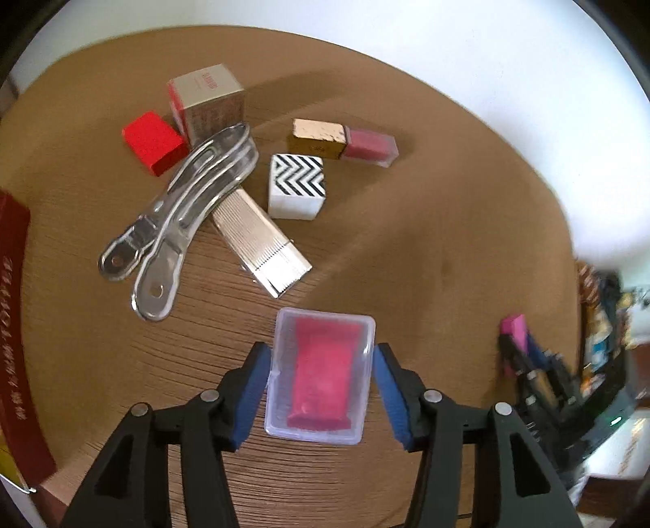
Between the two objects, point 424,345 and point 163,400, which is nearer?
point 163,400

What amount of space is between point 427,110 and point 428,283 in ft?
0.715

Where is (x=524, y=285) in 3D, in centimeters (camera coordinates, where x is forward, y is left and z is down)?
(22.2, -24.1, 1.0)

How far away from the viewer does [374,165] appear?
186 millimetres

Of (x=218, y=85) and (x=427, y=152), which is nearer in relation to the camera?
(x=218, y=85)

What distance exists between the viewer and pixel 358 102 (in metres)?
0.199

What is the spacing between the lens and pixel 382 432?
147 millimetres

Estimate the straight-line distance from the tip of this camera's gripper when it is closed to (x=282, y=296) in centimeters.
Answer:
3.6

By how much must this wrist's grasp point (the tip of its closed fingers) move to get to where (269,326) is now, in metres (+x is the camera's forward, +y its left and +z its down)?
(0.011, 0.030, -0.006)

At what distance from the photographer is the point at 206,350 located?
0.129 m

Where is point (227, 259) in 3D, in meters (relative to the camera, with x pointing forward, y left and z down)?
(0.142, 0.056, -0.011)

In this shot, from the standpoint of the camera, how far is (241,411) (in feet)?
0.234

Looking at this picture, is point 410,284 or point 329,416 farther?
point 410,284

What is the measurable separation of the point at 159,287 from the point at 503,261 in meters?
0.306

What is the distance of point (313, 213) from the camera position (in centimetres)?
14.7

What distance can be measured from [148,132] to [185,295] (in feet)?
0.414

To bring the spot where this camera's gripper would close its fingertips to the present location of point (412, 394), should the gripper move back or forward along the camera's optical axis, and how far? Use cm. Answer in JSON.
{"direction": "back", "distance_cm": 5.4}

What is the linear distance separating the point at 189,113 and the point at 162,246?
0.082 metres

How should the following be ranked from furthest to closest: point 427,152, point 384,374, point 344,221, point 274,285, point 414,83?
1. point 414,83
2. point 427,152
3. point 344,221
4. point 274,285
5. point 384,374

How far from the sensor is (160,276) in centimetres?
12.7

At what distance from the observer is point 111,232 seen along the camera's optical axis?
122 mm

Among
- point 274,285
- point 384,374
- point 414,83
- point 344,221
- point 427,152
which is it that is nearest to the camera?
point 384,374

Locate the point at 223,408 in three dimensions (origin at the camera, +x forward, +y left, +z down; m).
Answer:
(0.069, 0.032, 0.043)

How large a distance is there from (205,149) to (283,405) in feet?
0.508

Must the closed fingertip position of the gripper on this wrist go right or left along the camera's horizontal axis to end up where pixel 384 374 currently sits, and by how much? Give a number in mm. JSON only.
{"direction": "right", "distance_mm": 27}

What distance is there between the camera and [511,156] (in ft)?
0.926

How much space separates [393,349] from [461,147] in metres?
0.246
